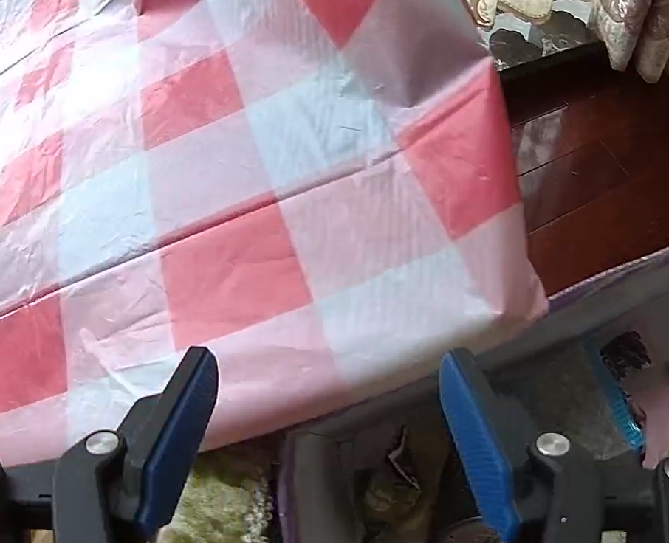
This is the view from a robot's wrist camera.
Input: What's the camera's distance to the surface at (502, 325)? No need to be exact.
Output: Its depth is about 6 in.
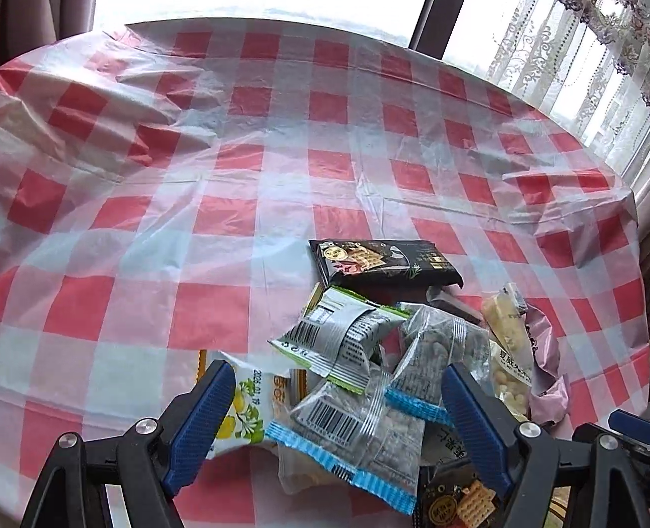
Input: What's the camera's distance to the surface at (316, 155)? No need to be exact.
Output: Its depth is about 15 in.
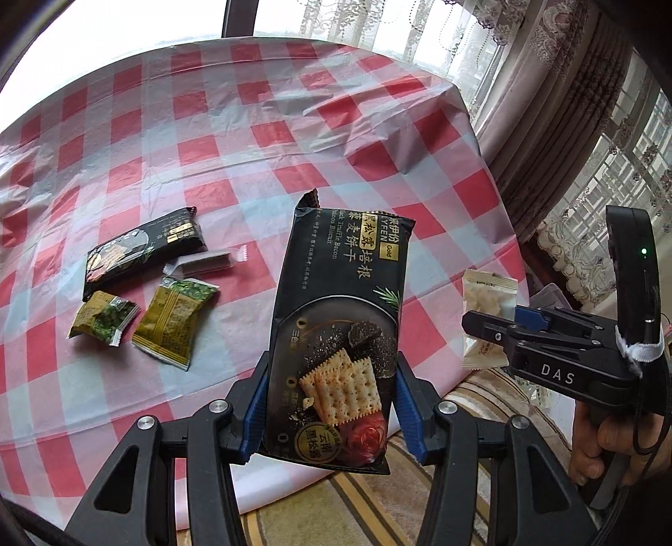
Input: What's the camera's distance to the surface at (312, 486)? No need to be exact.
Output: Its depth is about 5 in.
